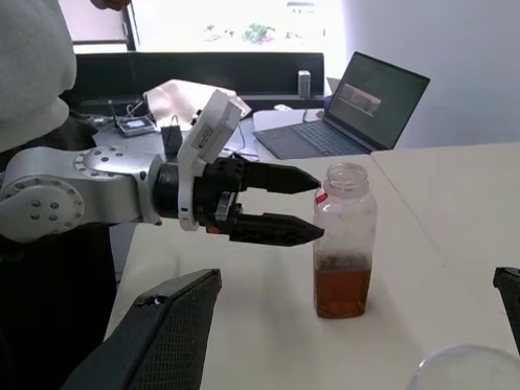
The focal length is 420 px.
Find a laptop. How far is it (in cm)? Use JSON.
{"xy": [377, 95], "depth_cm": 105.0}
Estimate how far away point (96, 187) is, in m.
0.31
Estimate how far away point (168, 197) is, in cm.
33.1
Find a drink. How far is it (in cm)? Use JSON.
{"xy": [341, 290], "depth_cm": 39.3}
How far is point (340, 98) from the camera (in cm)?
115.0
